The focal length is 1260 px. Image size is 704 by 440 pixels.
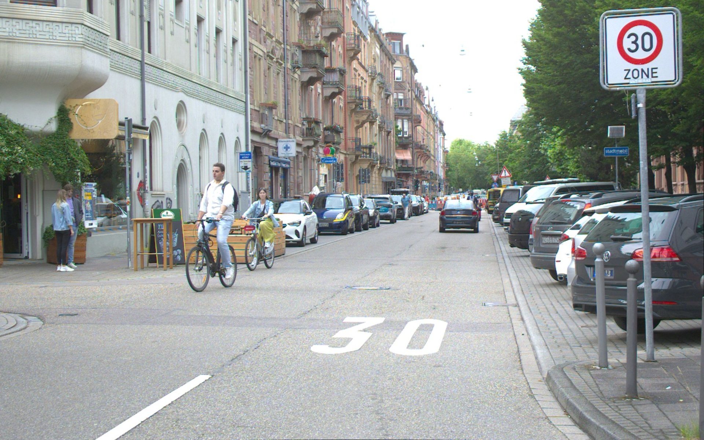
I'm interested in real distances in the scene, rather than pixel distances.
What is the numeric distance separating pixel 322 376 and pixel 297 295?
8.46 m

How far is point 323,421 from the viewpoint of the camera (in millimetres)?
8631

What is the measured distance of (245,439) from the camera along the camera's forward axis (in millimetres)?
8038

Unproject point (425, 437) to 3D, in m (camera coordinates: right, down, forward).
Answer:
(0.49, 1.42, 8.09)

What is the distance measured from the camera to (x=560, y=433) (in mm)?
8214

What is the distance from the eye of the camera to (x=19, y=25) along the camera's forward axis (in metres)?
25.8

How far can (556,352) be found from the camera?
41.0ft

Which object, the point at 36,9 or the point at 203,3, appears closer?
the point at 36,9

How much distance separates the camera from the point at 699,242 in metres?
12.1

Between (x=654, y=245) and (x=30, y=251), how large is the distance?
1974 cm

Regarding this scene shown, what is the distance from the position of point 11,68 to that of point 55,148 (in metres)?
2.03

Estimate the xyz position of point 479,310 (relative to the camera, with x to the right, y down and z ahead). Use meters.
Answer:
(1.82, 1.32, 17.71)

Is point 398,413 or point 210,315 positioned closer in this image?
point 398,413

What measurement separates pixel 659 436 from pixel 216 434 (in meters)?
2.78

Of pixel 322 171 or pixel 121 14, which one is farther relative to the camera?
pixel 322 171

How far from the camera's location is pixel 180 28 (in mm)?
37620

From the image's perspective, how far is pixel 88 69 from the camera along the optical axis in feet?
87.9

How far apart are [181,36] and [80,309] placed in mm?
21732

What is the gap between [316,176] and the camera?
2628 inches

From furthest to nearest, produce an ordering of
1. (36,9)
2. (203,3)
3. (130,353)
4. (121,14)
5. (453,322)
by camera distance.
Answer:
(203,3) → (121,14) → (36,9) → (453,322) → (130,353)

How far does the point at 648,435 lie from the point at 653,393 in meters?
1.55

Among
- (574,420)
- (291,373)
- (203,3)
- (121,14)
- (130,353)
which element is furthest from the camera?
(203,3)

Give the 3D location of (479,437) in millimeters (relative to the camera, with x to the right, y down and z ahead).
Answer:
(839, 1427, 8132)
